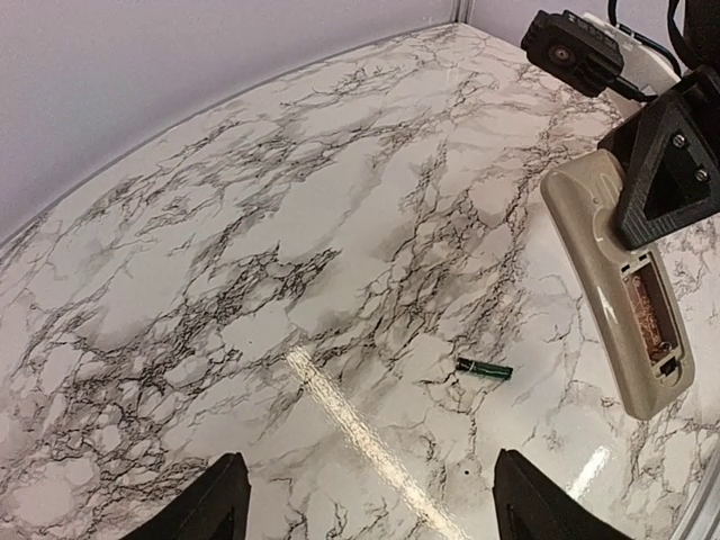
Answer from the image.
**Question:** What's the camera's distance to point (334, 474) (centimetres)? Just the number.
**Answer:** 23.5

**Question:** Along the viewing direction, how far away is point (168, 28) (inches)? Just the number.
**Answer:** 14.9

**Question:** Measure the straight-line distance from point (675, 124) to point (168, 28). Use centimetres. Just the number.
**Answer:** 54.2

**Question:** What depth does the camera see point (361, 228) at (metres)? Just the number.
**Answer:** 0.347

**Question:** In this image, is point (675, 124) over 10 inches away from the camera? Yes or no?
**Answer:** no

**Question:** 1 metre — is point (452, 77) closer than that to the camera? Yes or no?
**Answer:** yes

